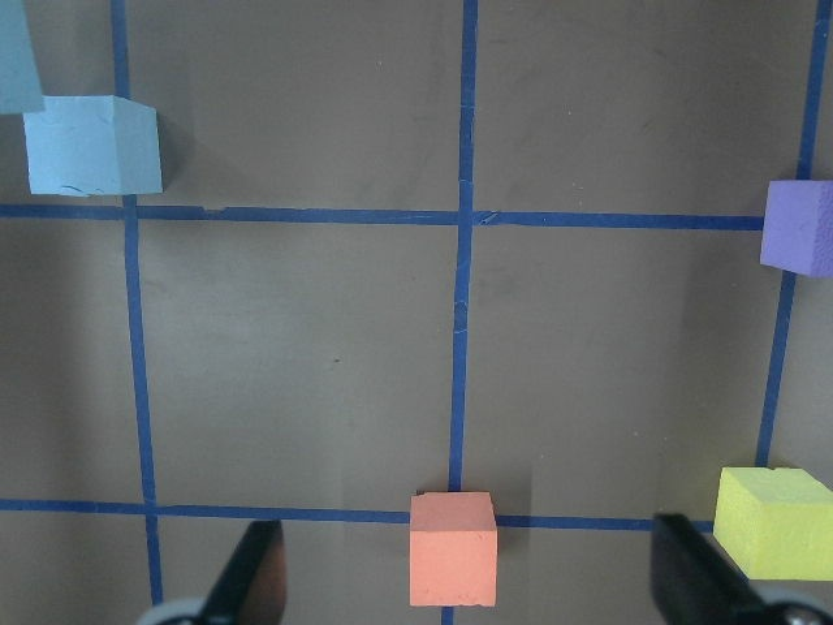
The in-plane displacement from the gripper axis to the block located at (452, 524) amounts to 0.01 meters right and 0.12 meters down.
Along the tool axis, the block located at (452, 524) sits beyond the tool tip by 0.25 meters.
